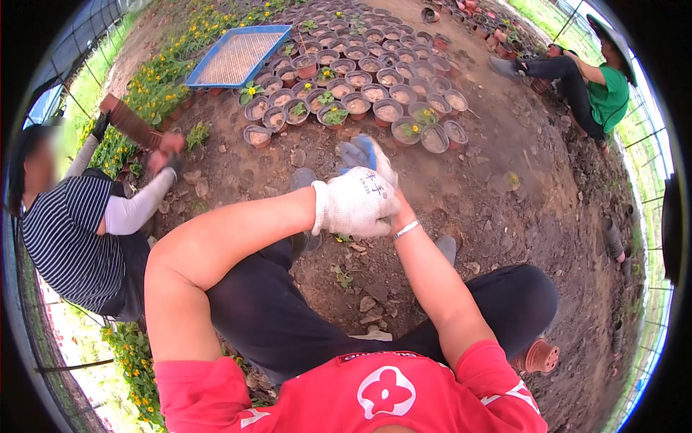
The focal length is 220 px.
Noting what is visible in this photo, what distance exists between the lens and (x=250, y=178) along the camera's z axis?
28.82 inches

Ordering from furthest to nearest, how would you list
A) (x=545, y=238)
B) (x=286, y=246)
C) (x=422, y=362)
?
(x=545, y=238) → (x=286, y=246) → (x=422, y=362)

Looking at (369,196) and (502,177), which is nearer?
(369,196)

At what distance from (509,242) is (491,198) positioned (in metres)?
0.17

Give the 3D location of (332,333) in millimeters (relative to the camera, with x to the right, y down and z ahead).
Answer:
(-18, 197, 385)

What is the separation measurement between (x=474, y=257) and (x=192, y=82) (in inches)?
55.90

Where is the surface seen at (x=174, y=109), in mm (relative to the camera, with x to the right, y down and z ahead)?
(-825, -586, 728)

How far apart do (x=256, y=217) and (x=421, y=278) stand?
252 mm

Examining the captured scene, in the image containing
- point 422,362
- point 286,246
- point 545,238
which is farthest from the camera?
point 545,238

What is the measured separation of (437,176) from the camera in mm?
677

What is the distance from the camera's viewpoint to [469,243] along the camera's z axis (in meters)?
0.64

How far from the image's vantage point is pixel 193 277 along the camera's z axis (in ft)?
0.61

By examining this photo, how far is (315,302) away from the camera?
2.189 ft

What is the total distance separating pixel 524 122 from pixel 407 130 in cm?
59.0

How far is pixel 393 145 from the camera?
70.5cm

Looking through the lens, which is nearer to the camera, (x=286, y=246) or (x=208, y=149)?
(x=286, y=246)

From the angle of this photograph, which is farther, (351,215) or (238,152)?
(238,152)

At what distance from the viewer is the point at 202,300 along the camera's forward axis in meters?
0.19

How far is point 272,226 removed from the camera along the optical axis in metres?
0.23

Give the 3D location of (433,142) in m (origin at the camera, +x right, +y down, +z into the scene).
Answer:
(0.300, -0.283, 0.644)

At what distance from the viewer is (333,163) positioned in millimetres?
701

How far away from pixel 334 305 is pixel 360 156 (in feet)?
1.48

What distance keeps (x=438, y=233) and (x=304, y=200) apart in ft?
1.76
